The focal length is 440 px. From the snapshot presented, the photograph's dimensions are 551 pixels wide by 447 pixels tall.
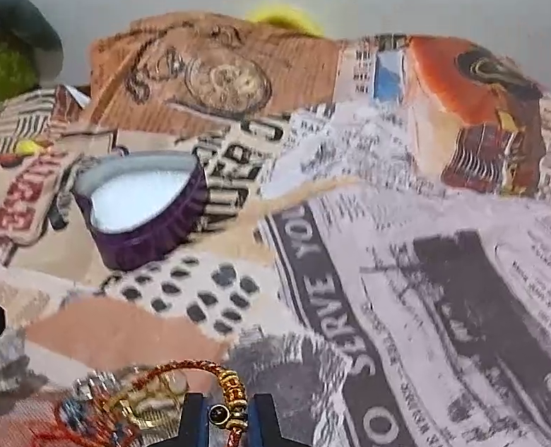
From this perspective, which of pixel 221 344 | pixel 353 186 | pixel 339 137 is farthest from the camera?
pixel 339 137

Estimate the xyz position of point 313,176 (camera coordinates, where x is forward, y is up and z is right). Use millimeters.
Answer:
(334, 37, 30)

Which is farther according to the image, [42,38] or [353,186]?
[42,38]

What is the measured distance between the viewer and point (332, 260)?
232 millimetres

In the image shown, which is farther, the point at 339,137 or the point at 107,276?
the point at 339,137

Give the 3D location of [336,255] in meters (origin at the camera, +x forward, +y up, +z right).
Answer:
(0.234, -0.017, 0.033)

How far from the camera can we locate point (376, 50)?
0.750m

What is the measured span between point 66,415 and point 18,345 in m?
0.057

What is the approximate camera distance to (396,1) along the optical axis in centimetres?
121.3

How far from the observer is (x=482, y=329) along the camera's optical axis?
208mm

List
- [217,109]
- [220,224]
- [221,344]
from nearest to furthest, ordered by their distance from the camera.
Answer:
[221,344] → [220,224] → [217,109]

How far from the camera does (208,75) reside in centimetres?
61.1

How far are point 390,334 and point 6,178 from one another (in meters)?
0.368

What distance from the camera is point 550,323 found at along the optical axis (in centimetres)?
20.8

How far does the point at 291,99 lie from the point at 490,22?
0.976 meters

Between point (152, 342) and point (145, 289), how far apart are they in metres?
0.035

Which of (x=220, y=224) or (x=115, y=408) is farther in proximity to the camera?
(x=220, y=224)

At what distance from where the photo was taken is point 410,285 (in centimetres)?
22.7

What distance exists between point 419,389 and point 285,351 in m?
0.062

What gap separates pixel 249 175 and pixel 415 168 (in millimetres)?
153

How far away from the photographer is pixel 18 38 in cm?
139.6

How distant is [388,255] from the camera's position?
246 mm

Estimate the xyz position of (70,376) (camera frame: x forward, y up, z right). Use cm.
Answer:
(16.4, -6.4, -8.8)
